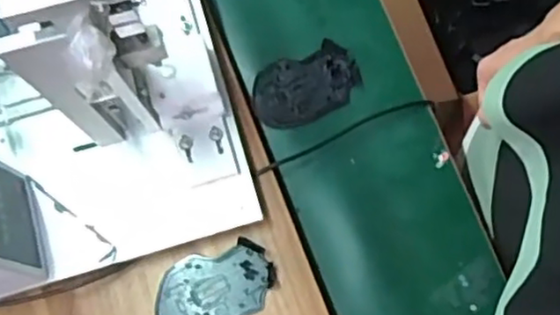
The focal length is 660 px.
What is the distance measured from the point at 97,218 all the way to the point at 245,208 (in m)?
0.14

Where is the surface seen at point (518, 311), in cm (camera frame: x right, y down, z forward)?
(17.8, 11.5, 47.0)

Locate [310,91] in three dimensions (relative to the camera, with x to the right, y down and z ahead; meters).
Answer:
(0.034, -0.069, 0.714)

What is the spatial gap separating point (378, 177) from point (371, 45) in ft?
0.47

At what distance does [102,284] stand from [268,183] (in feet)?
0.62

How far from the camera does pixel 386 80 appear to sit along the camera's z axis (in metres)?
0.71

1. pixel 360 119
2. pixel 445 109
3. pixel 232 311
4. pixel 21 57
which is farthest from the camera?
pixel 445 109

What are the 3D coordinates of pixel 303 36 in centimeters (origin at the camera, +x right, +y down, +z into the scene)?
(2.7, -13.0, 73.2)

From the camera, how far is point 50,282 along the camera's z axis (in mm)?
633

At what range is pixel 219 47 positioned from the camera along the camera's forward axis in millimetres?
695

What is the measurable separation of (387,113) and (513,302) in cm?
26.6

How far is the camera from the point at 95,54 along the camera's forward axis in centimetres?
47.1

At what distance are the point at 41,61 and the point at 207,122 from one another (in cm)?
18.6

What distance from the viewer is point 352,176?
68.3 centimetres

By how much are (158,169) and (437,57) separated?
73.3cm

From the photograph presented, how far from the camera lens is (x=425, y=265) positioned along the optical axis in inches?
25.88

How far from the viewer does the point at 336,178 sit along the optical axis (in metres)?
0.68

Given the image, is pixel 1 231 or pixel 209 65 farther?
pixel 209 65

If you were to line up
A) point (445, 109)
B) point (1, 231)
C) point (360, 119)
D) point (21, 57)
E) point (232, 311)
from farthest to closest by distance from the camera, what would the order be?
point (445, 109), point (360, 119), point (232, 311), point (1, 231), point (21, 57)

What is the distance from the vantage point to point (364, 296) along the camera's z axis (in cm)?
63.9

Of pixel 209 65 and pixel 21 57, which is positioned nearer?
pixel 21 57

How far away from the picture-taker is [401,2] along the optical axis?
1270 mm
